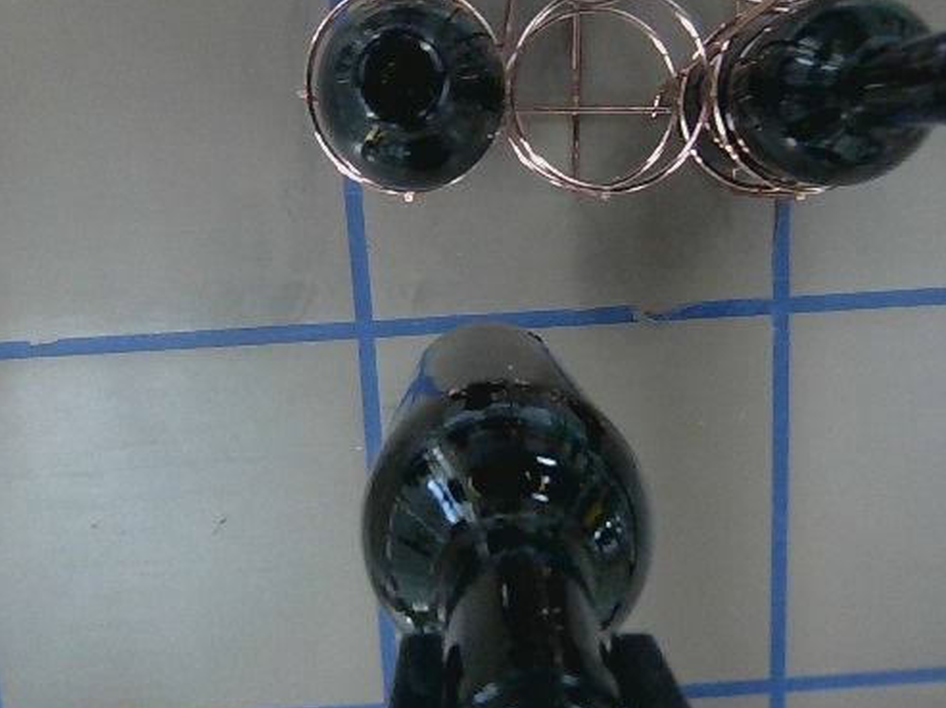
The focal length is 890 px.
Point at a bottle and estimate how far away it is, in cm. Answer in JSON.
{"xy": [407, 68], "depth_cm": 23.7}
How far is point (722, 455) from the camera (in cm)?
52.2
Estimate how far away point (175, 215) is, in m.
0.492
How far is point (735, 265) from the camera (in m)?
0.502
